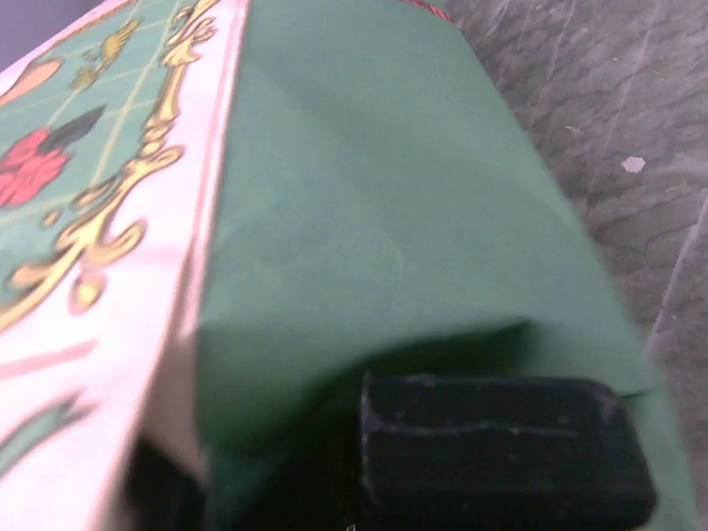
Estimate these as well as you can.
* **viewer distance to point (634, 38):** 175 millimetres.
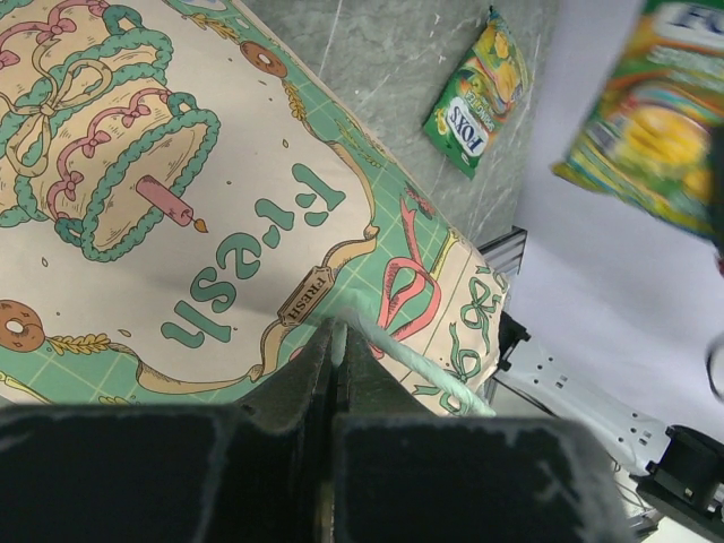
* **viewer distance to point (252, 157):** 150 millimetres.
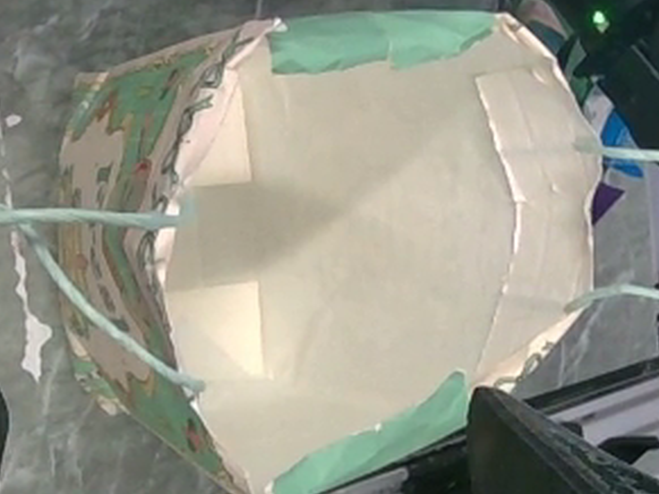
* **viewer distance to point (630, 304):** 840 millimetres.
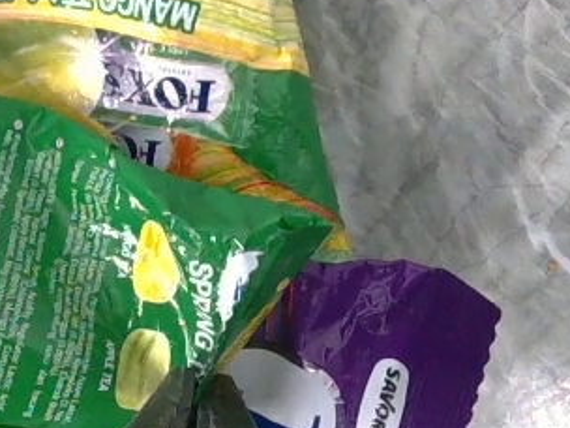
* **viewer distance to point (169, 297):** 134 millimetres.
